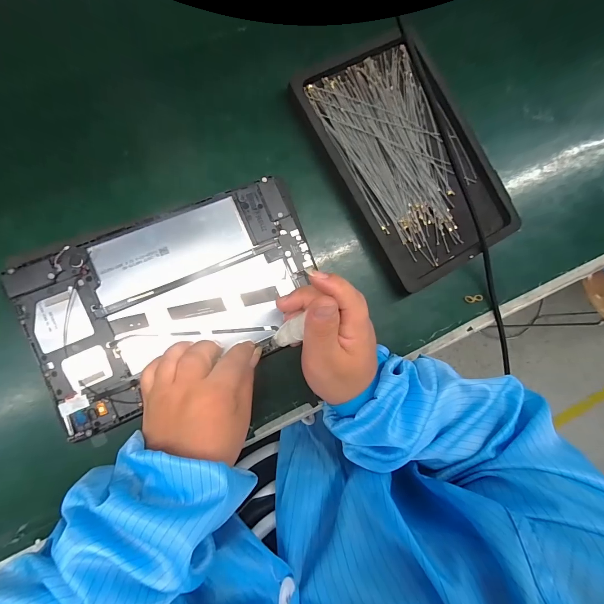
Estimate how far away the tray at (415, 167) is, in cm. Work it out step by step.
Edges: (351, 54), (470, 259)
True span ≈ 25.0 cm
Span in pixels = sqrt((470 - 351)^2 + (259 - 54)^2) = 237 px
Focal length ≈ 310 px
Distance from the camera = focal length * true span / span in pixels = 310 * 25.0 / 237 = 32.7 cm
